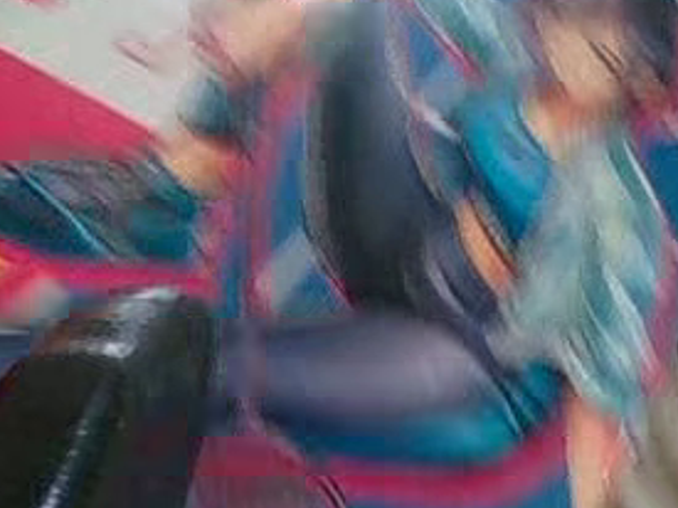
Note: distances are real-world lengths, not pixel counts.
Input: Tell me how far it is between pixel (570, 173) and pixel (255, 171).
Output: Approximately 0.081 m.
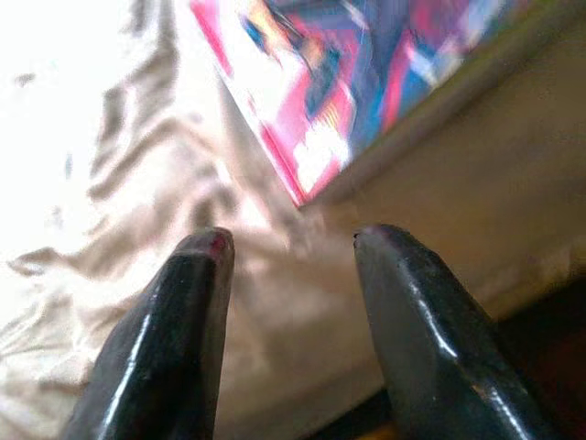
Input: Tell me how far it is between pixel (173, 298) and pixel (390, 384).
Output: Approximately 0.051 m.
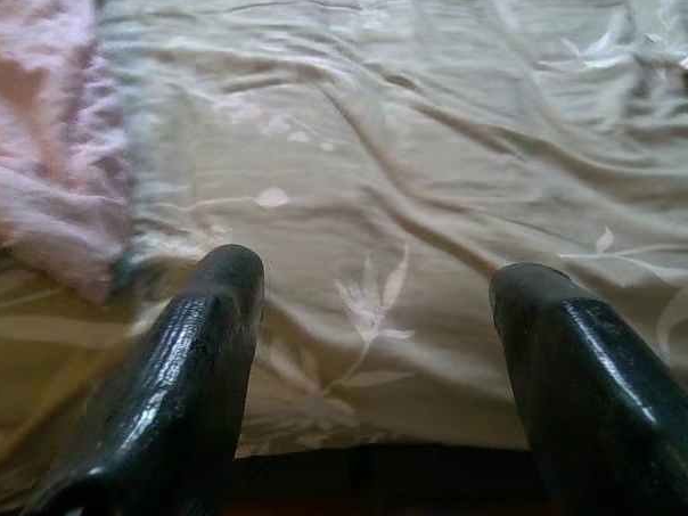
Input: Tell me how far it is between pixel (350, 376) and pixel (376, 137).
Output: Approximately 0.181 m.
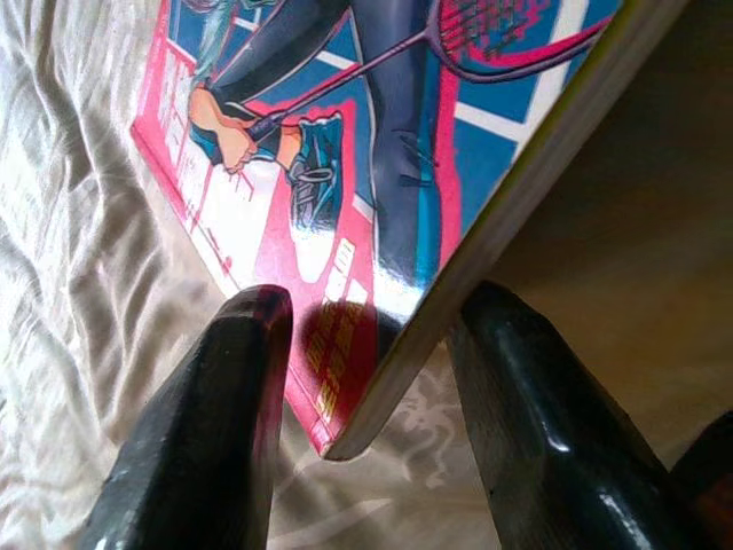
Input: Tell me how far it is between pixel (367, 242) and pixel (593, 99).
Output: Approximately 0.050 m.
